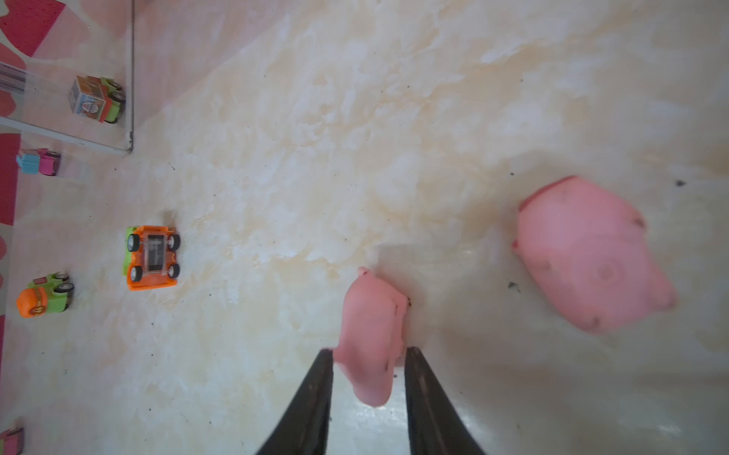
Forward distance along the approach axis, fingertips to the box truck at pixel <96, 98> in centimetres? A rough figure will do. Reply in plain English. 22 centimetres in the pointing direction.
Give me the side offset to the box truck at pixel <96, 98>, measured from the fingertips. In centimetres, please. A rough figure will do. Reply in plain English. 27 centimetres to the left, roughly.
Tell me the up/down offset of the box truck at pixel <96, 98> relative to the end effector's line of sight in the wrist image. In centimetres, please. A rough figure will do. Reply in plain English. Shift 7 centimetres up to line up.
